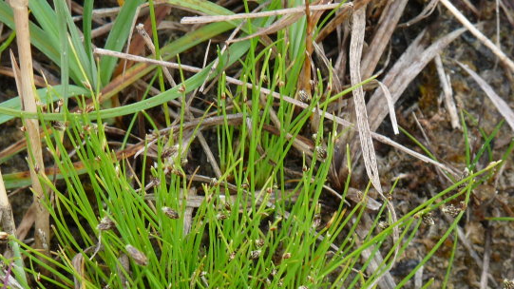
The z-distance from the camera to the clump of grass at (216,262) is 0.228m.
